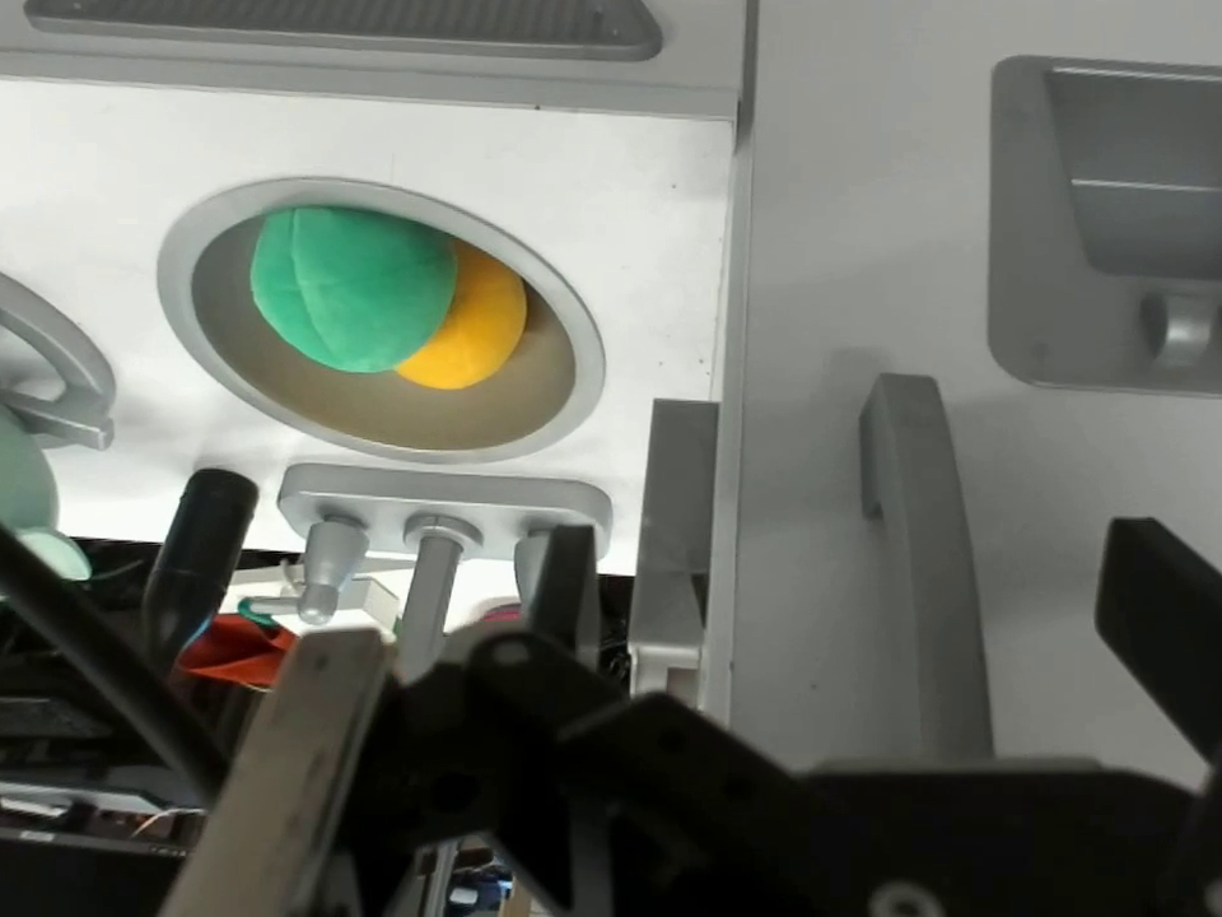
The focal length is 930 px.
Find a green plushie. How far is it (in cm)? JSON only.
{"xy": [350, 265], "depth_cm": 29.8}
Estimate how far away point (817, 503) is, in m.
0.197
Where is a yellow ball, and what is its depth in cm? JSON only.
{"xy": [469, 348], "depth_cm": 36.2}
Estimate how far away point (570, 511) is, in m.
0.430
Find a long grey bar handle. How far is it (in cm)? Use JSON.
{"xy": [910, 469], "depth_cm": 17.8}
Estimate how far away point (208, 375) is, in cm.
38.0
